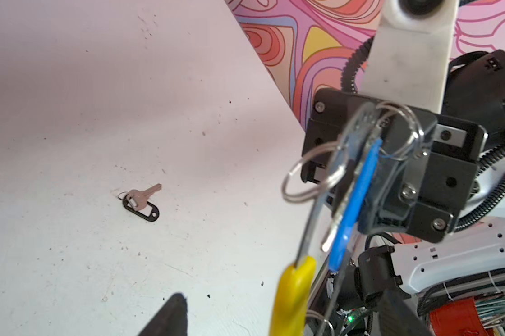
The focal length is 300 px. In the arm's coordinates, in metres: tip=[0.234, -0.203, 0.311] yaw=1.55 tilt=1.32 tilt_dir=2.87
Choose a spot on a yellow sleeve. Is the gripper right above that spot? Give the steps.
Yellow sleeve: pixel (288, 322)
Spot straight below the gripper: (281, 313)
Offset right in the picture ≈ -0.003 m
Offset up in the picture ≈ -0.004 m
Picture right, in the arm's axes = (cos(yaw), sin(yaw)) = (cos(1.55), sin(1.55)) = (0.021, 1.000)
Picture up, in the arm's axes = (-sin(yaw), cos(yaw)) = (-1.000, 0.021)
Move = offset right · picture right + offset up · picture up = -0.003 · (0.021, 1.000) + (-0.004) · (-1.000, 0.021) = (0.004, -0.003) m
Goal = tip + move = (0.234, -0.203) + (0.004, -0.003) = (0.238, -0.206) m
Length of the move = √(0.004² + (-0.003)²) = 0.005 m
Lined up (within 0.02 m)? 0.005 < 0.02, so yes
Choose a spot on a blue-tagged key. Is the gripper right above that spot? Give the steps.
Blue-tagged key: pixel (352, 201)
Spot straight below the gripper: (281, 313)
Offset right in the picture ≈ 0.007 m
Offset up in the picture ≈ 0.029 m
Picture right, in the arm's axes = (cos(yaw), sin(yaw)) = (cos(1.55), sin(1.55)) = (0.021, 1.000)
Picture up, in the arm's axes = (-sin(yaw), cos(yaw)) = (-1.000, 0.021)
Move = offset right · picture right + offset up · picture up = 0.007 · (0.021, 1.000) + 0.029 · (-1.000, 0.021) = (-0.029, 0.008) m
Goal = tip + move = (0.234, -0.203) + (-0.029, 0.008) = (0.205, -0.195) m
Length of the move = √((-0.029)² + 0.008²) = 0.030 m
Lined up (within 0.02 m)? 0.030 ≥ 0.02, so no
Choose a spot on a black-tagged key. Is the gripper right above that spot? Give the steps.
Black-tagged key: pixel (142, 203)
Spot straight below the gripper: (281, 313)
Offset right in the picture ≈ 0.038 m (measured in the arm's xy plane; from this camera angle, the point appears left of the landing spot)
Offset up in the picture ≈ 0.185 m
Picture right, in the arm's axes = (cos(yaw), sin(yaw)) = (cos(1.55), sin(1.55)) = (0.021, 1.000)
Picture up, in the arm's axes = (-sin(yaw), cos(yaw)) = (-1.000, 0.021)
Move = offset right · picture right + offset up · picture up = 0.038 · (0.021, 1.000) + 0.185 · (-1.000, 0.021) = (-0.184, 0.042) m
Goal = tip + move = (0.234, -0.203) + (-0.184, 0.042) = (0.050, -0.161) m
Length of the move = √((-0.184)² + 0.042²) = 0.189 m
Lined up (within 0.02 m)? 0.189 ≥ 0.02, so no
